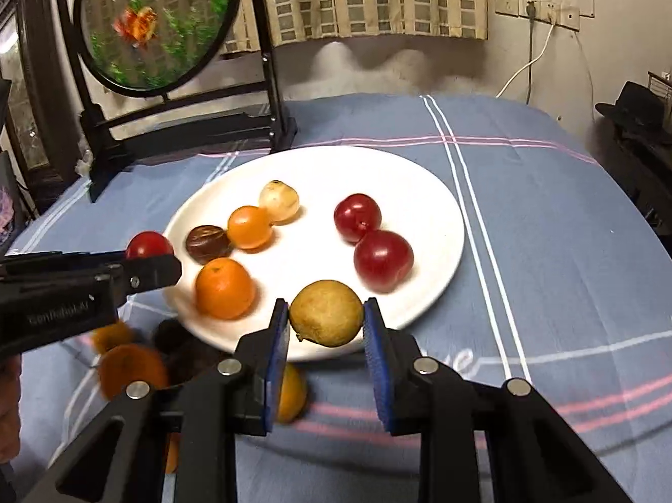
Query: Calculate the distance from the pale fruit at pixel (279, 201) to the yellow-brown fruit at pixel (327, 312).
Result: 18 centimetres
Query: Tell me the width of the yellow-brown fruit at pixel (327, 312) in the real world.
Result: 3 centimetres
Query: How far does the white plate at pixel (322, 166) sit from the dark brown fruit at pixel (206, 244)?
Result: 15 centimetres
